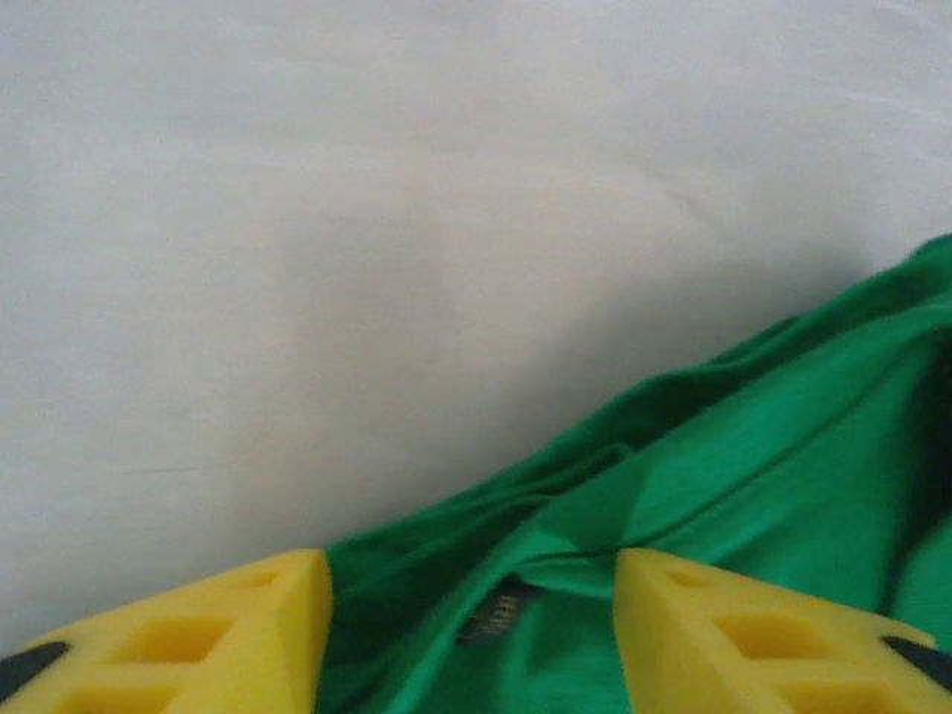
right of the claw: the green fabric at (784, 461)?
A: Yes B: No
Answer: A
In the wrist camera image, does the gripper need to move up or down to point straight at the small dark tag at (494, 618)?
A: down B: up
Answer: A
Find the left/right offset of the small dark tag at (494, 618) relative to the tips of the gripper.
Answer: 0.004 m to the right
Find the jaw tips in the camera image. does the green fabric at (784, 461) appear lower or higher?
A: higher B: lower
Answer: A
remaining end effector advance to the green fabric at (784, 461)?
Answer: 0.017 m
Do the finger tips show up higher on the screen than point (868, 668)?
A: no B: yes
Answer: B
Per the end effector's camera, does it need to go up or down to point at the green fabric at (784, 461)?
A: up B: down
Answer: A
